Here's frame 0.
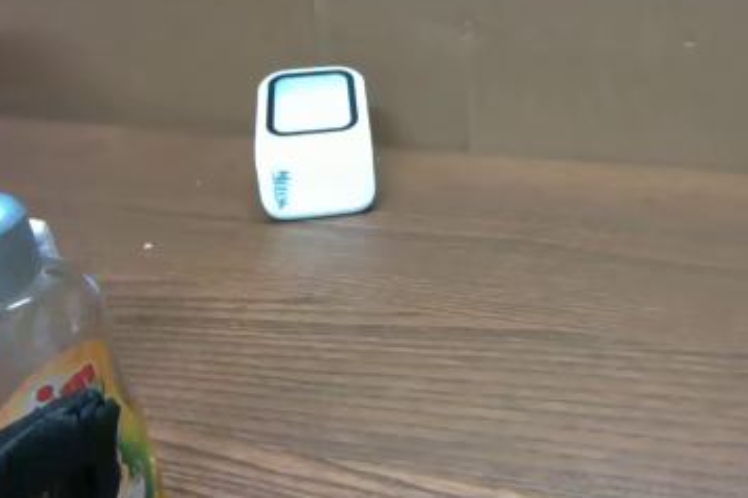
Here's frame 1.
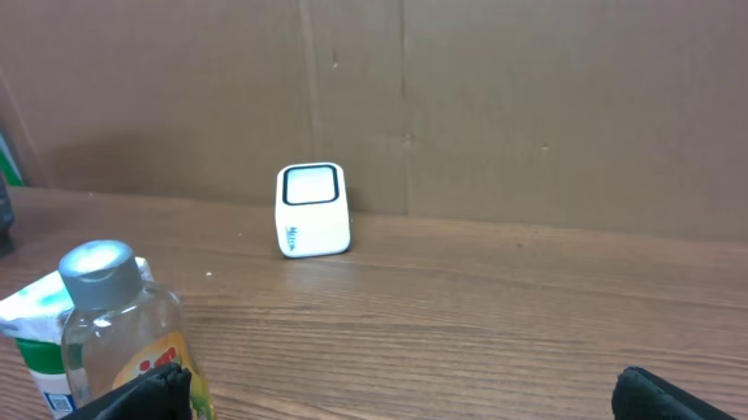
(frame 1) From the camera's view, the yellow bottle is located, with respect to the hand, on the left.
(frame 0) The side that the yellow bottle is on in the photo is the left.
